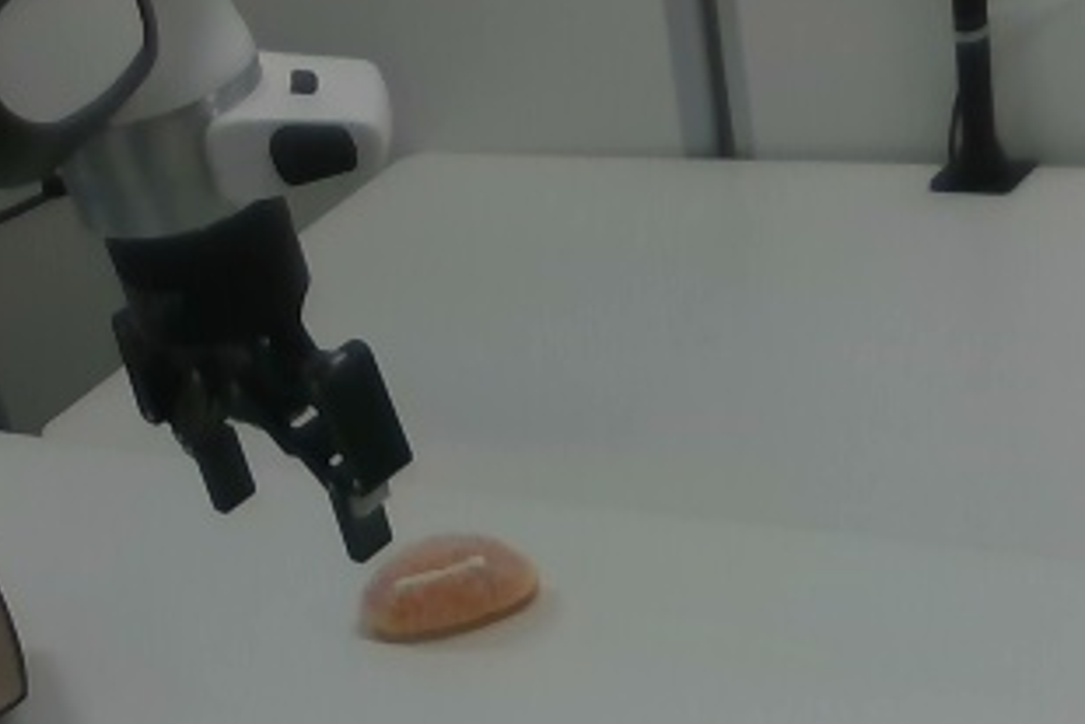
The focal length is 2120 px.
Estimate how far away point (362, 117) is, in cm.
81.0
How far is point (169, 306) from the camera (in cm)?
84.6
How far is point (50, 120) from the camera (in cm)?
72.0
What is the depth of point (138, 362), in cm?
93.8
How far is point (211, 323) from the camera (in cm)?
84.8
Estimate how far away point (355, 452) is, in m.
0.863
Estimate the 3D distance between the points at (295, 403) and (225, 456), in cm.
9.2
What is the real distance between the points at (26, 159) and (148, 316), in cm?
13.4
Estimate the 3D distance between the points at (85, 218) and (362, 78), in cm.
12.1
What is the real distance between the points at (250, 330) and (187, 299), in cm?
2.9
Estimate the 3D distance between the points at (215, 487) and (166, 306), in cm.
13.6
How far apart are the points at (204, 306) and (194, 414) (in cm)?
8.8
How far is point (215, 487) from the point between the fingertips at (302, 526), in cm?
4.7
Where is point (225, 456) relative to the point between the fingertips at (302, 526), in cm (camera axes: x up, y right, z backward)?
3.2, -3.6, -1.3
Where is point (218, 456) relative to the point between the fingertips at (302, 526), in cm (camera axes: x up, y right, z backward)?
3.2, -3.9, -1.0
